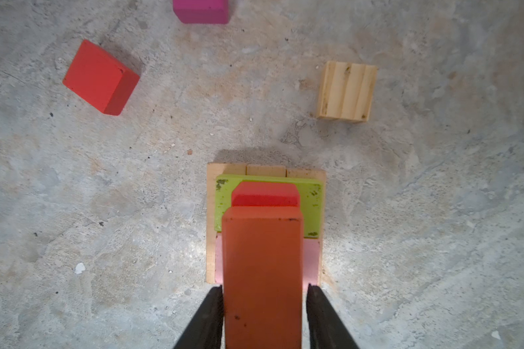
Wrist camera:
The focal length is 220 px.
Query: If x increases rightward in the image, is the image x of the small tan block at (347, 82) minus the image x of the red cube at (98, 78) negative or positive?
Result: positive
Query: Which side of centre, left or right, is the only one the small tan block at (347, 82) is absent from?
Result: left
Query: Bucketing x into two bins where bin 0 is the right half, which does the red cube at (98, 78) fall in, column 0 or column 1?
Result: column 1
